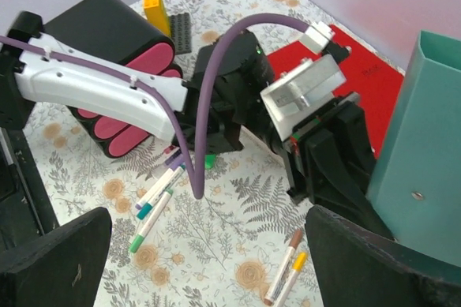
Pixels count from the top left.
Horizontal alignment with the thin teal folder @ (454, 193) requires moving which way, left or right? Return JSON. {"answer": "right"}
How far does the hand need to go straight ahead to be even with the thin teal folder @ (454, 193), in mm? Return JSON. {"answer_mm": 37}
